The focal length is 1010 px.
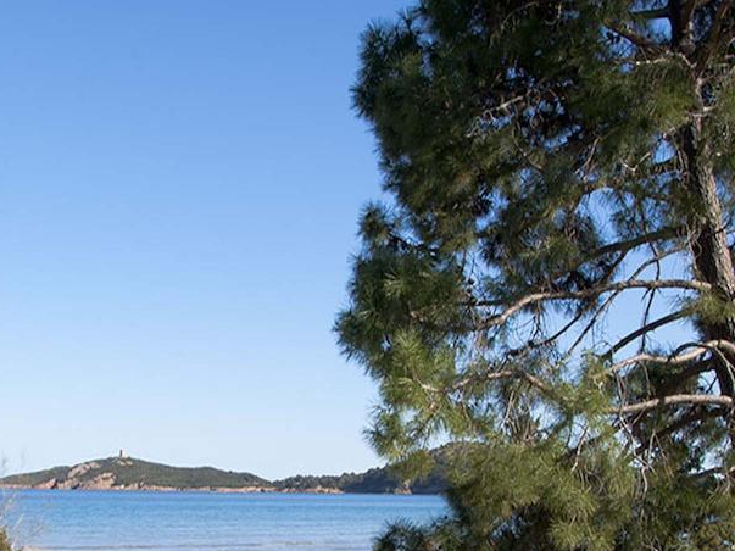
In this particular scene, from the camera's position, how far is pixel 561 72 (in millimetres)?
7702

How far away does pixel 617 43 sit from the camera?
754 centimetres

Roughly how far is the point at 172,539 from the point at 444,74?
40105mm

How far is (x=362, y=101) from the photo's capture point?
8.54 meters

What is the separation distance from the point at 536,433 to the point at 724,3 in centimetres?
331

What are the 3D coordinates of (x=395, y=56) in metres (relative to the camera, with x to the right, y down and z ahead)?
(0.21, -1.76, 8.36)

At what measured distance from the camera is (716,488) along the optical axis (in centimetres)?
678

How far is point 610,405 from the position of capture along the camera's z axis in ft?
20.9

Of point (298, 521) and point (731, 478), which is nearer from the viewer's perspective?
point (731, 478)

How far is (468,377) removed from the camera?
6519 millimetres

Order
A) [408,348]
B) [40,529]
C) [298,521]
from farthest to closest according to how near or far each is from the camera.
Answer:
1. [298,521]
2. [40,529]
3. [408,348]

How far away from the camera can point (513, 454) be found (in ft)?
20.0

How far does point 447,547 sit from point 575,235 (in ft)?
8.60

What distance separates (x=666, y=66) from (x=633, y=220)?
1312 mm

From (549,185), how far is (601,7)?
4.22 ft

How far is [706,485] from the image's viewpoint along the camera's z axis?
273 inches

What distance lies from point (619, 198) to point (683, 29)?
129 cm

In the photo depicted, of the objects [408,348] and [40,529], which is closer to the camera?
[408,348]

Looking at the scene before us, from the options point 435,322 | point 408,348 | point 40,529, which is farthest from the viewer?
point 40,529

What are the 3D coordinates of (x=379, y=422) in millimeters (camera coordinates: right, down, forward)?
(70, 860, 5885)

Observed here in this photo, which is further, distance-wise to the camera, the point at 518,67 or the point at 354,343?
the point at 518,67

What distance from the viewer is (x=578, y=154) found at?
706 cm

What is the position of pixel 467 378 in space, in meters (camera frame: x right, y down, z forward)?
(0.63, 0.66, 6.51)
